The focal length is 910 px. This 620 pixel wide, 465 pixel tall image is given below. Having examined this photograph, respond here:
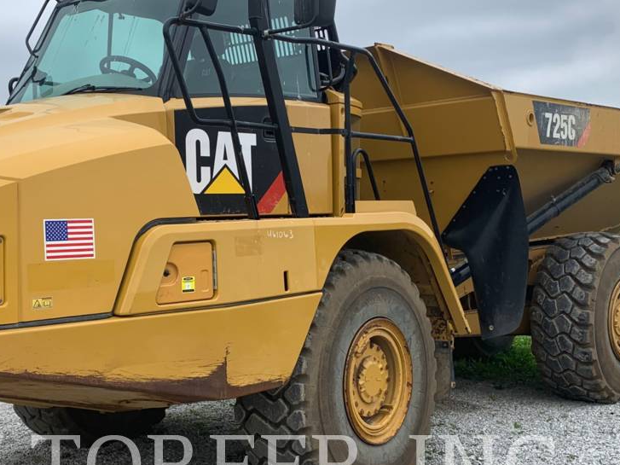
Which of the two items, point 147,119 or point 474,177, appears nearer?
point 147,119

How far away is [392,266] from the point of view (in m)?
4.96

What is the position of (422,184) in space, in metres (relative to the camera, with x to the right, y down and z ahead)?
(0.72, -0.31, 6.02)

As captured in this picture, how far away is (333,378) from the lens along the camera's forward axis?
14.6ft

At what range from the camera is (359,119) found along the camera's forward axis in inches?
235

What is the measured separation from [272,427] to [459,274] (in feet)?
8.33

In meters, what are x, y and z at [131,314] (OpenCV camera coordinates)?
(-0.70, 0.32, 3.54)

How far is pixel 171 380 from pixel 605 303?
171 inches

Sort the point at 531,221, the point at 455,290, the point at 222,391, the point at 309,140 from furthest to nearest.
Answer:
the point at 531,221
the point at 455,290
the point at 309,140
the point at 222,391

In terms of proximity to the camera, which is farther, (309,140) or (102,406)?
(309,140)

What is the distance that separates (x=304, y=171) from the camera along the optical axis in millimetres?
4740

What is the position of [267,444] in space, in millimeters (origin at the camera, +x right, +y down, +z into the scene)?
(-206, 1010, 4338)

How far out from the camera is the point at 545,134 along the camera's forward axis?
21.7ft

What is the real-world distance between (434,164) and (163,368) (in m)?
3.37

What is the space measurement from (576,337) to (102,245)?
4430 millimetres

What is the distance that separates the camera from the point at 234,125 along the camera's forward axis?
4.20 metres

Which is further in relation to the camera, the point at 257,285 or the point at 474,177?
the point at 474,177

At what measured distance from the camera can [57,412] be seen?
5.60 m

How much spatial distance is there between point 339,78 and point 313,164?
0.72 metres

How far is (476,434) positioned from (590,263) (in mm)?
1705

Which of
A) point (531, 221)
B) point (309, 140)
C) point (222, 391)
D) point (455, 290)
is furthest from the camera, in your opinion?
point (531, 221)

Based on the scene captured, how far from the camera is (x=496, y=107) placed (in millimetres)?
6128

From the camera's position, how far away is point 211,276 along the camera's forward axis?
151 inches
